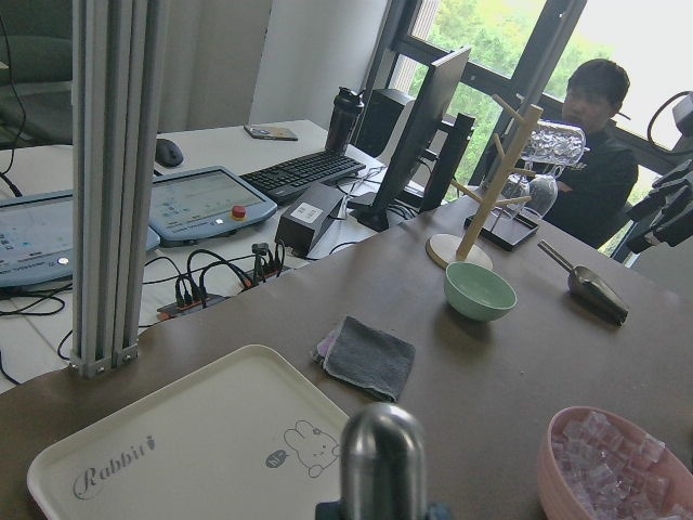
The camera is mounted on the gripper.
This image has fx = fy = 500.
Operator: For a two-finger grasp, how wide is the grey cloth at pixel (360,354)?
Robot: 5.0 inches.
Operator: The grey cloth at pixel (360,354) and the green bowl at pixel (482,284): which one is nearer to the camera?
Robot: The grey cloth.
